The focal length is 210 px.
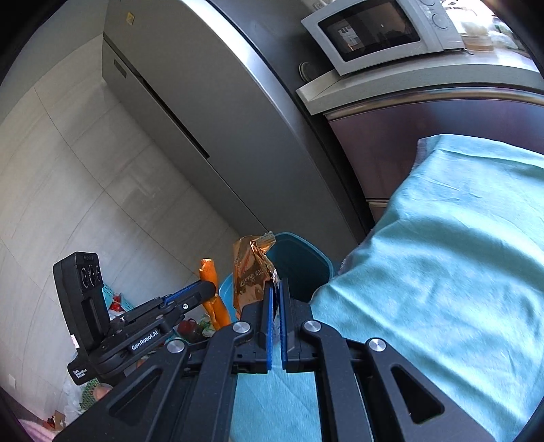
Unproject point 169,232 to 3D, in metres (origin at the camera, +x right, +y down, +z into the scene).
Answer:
(-0.654, -0.018, 1.197)

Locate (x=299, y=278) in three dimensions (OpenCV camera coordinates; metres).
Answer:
(0.052, 0.087, 0.414)

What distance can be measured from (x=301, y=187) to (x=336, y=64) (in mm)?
451

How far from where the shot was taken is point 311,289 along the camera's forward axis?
1.321 feet

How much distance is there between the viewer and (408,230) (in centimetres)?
16.3

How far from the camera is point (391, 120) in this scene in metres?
0.385

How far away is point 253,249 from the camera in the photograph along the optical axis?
0.133m

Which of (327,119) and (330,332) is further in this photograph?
(327,119)

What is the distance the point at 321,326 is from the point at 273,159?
611mm

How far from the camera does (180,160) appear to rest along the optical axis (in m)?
1.038

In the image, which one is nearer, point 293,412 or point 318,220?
point 293,412

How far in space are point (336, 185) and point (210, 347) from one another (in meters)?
0.623

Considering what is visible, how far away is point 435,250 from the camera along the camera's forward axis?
0.136 meters

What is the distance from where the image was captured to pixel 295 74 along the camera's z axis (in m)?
0.475

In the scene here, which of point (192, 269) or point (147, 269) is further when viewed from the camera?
point (192, 269)

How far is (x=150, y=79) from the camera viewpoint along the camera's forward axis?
55.5 centimetres

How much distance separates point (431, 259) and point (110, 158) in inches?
55.96
